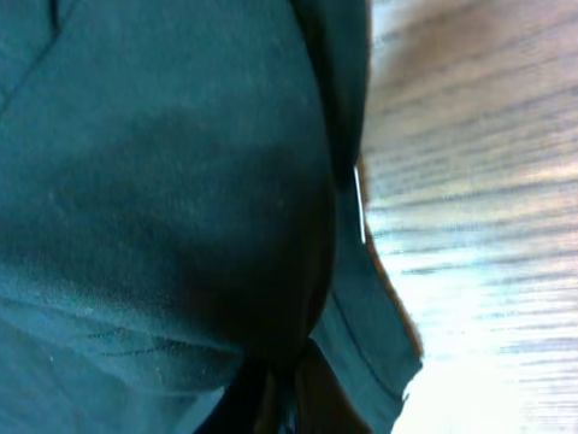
**Question:** Pixel (129, 139) vs pixel (446, 153), which is nearer the lens?
**Answer:** pixel (446, 153)

**Question:** How far off is the fabric at (119, 181) from whoever took this picture? Answer in mm. Just the number.
**Answer:** 153

**Question:** How far from the camera would you say pixel (340, 294) is? Answer in mm. Just the number.
**Answer:** 157

